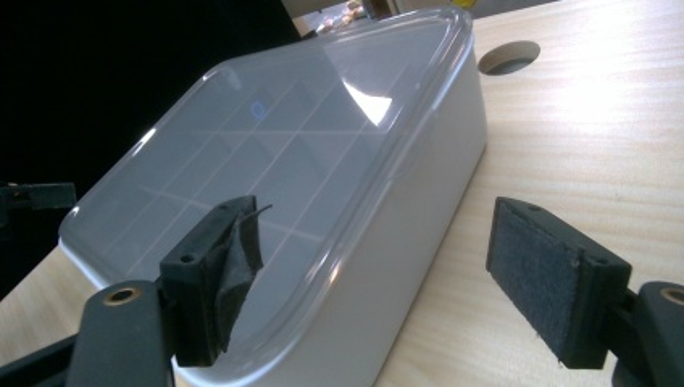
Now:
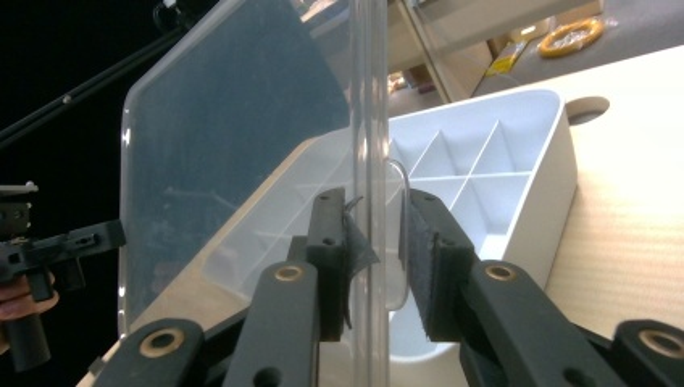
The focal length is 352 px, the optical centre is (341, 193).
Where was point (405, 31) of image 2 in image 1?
out of view
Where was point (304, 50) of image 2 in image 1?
out of view
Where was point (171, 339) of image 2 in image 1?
on the gripper
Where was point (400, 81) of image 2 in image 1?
[360, 10]
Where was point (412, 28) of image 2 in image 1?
out of view
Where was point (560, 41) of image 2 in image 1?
out of view
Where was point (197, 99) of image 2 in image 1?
out of view
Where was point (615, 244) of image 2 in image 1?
hidden
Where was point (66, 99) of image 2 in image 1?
out of view
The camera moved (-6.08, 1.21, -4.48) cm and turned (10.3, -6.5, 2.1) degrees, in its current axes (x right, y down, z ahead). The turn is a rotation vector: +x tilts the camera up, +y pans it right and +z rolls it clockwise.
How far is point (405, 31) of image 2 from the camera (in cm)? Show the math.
Same point in image 1: out of view, so can't triangulate
Depth by eye: about 153.6 cm
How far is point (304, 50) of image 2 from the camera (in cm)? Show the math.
Same point in image 1: out of view, so can't triangulate
Depth by eye: about 17.1 cm
